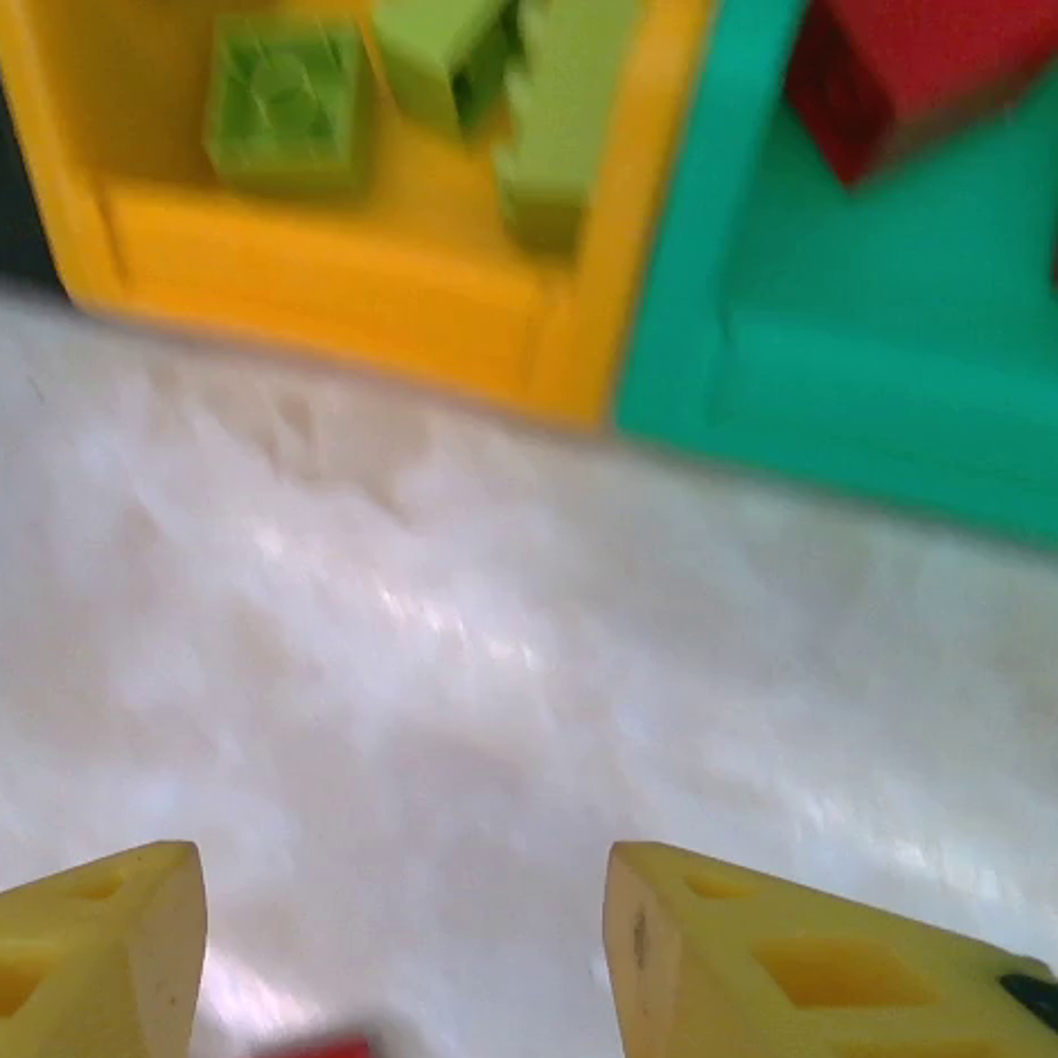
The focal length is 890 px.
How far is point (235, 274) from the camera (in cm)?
18.2
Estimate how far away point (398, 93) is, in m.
0.204
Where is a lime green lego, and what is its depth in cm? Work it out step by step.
Position in the image: (292, 100)
Opposite edges: (210, 107), (373, 107)
Size in pixels = 373 - 210 = 163 px
Actual size ≈ 3.7 cm
Distance = focal length * actual size / size in pixels = 890 * 3.7 / 163 = 20.2 cm
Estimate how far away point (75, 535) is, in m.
0.225
